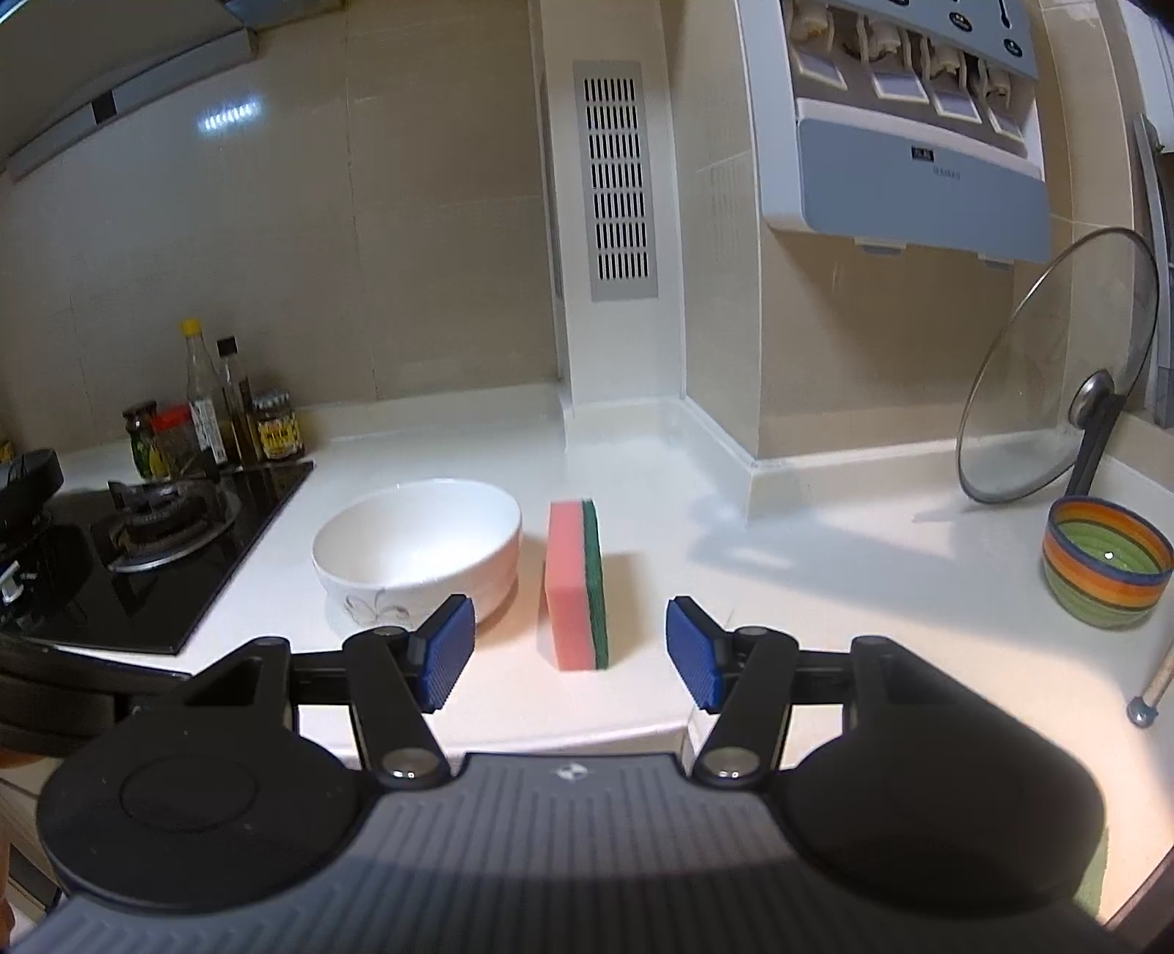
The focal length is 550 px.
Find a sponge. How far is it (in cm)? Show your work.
Location: (577, 607)
Opposite edges: (545, 588), (602, 583)
Size in the image = sqrt((602 - 545)^2 + (588 - 583)^2) = 57 px
True size ≈ 3.3 cm
Distance = focal length * true size / size in the image = 550 * 3.3 / 57 = 31.8 cm
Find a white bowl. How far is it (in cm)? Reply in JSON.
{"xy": [405, 548], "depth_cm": 44.1}
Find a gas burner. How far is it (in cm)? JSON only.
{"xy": [161, 525], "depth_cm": 48.8}
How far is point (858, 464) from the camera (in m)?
0.465
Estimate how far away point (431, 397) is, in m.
0.783
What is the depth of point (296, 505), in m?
0.590
